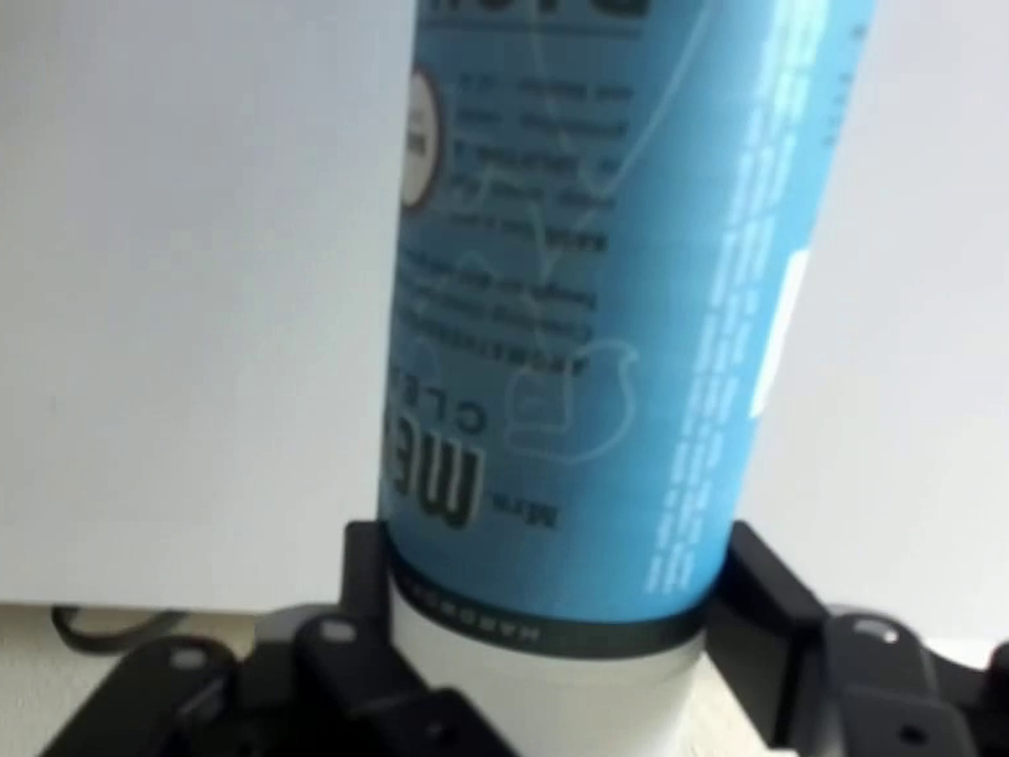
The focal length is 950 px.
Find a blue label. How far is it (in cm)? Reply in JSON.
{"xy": [621, 134], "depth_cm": 11.2}
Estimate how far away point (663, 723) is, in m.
0.156
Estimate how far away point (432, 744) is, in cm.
9.4
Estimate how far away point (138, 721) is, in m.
0.104
